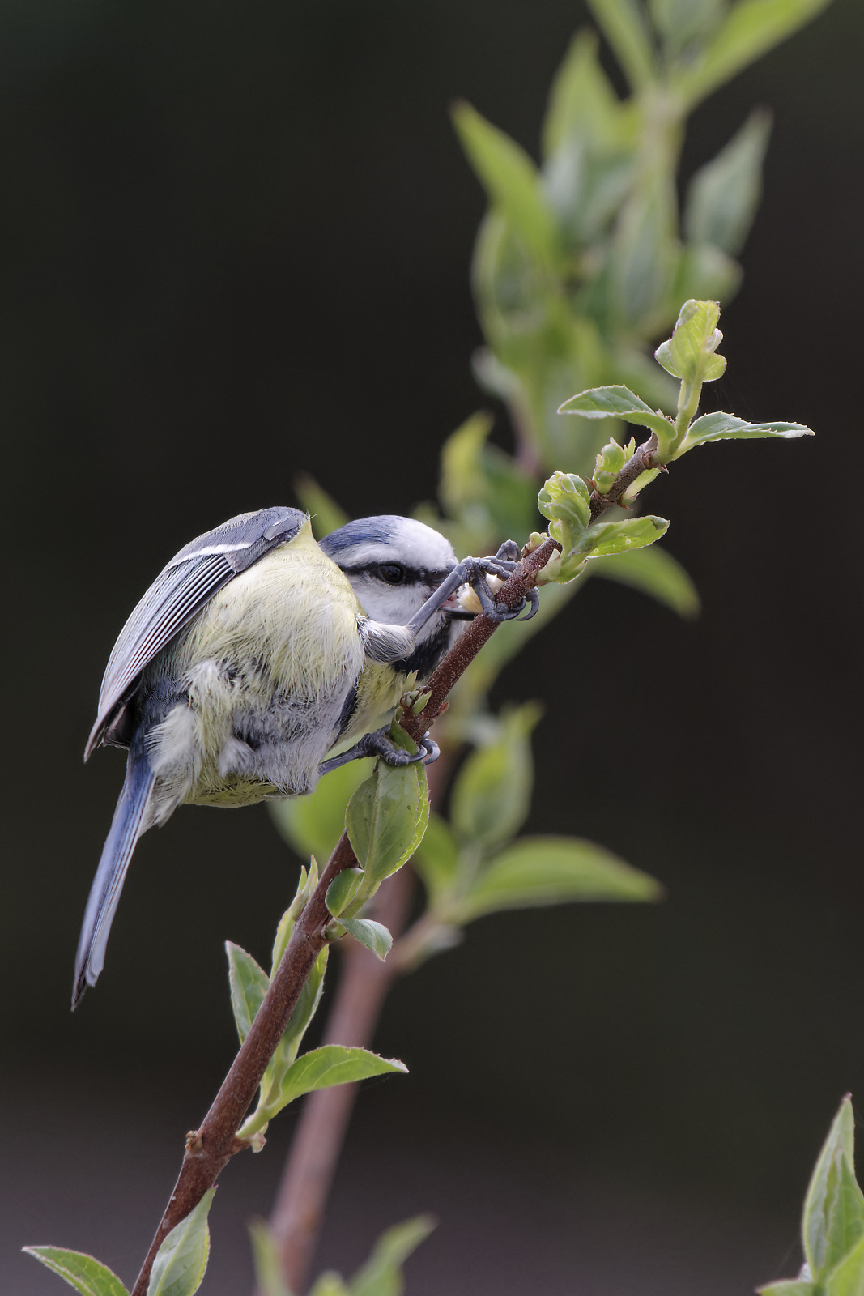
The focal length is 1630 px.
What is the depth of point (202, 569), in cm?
22.5
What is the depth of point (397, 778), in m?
0.18
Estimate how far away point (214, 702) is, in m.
0.21
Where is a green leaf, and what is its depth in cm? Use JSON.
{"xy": [553, 876], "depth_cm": 28.2}
